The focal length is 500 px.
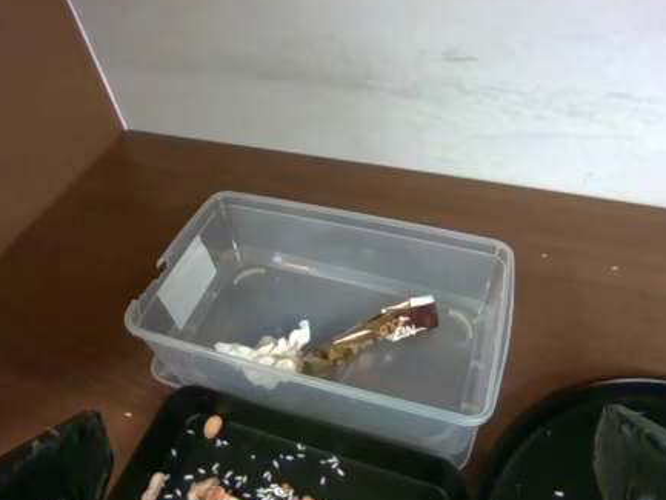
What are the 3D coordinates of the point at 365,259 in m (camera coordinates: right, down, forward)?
(0.036, 0.010, 0.539)

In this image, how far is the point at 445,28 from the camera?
55.3 cm

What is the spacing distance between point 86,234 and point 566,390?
0.600m

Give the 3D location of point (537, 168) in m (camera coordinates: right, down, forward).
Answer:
(0.267, -0.106, 0.639)

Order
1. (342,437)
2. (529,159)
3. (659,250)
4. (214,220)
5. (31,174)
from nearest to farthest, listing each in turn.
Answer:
(342,437), (214,220), (659,250), (529,159), (31,174)

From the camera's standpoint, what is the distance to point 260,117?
72.6 cm

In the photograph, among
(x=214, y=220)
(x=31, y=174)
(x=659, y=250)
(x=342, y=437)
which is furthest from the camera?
(x=31, y=174)

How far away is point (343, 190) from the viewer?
0.689 meters

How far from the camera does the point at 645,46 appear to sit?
499 mm

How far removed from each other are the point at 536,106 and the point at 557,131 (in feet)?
0.141

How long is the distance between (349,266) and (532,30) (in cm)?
32.1

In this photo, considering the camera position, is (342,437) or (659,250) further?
(659,250)

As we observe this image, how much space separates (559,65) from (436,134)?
0.551ft

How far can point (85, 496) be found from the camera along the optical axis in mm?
87

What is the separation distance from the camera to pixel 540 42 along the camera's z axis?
20.88 inches

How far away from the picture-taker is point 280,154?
75.2 cm

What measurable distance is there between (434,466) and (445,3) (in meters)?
0.464

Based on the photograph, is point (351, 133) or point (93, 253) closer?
point (93, 253)

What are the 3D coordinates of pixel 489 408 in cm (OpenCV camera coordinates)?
(11.3, 11.4, 35.2)

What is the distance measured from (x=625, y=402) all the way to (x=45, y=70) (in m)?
0.785

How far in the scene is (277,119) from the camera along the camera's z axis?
0.719 meters

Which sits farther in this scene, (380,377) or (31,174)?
(31,174)

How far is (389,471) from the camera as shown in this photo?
1.389ft
